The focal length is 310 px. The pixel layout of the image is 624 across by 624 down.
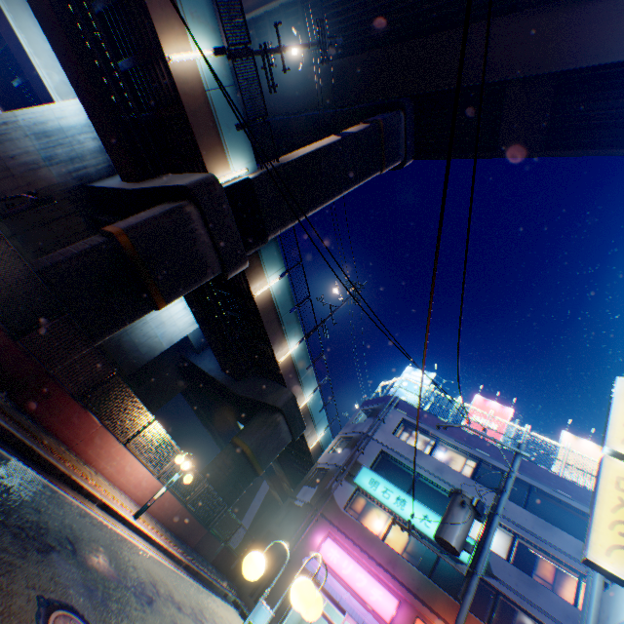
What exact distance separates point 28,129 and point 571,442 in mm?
36465

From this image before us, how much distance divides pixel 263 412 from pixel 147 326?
1008cm

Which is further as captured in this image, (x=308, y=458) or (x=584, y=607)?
(x=308, y=458)

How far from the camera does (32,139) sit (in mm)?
15016

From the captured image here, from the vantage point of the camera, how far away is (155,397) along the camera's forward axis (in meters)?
26.1

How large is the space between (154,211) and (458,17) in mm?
20015

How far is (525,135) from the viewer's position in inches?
727

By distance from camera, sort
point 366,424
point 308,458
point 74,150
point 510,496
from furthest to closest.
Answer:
point 308,458
point 366,424
point 510,496
point 74,150

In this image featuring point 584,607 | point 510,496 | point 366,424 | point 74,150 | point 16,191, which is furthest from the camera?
point 366,424

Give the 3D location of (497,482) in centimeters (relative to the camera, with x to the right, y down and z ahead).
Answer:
(1147, 1051, 1927)

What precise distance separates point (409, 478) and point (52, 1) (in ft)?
92.3

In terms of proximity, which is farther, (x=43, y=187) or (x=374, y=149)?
(x=374, y=149)

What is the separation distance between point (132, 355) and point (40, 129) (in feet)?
44.1

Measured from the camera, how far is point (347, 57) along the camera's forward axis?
2253cm

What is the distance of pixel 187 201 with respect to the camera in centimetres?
1204

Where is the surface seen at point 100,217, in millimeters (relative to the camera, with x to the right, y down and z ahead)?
(-11227, -5004, 16594)

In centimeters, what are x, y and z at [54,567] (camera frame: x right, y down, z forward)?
(-401, 398, 486)

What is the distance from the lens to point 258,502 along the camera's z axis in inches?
1850

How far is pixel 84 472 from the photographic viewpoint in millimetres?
9078

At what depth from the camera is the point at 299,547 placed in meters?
18.0

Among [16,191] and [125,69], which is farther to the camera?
[16,191]

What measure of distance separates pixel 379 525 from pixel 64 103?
2844 centimetres

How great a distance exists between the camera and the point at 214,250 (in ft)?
43.3
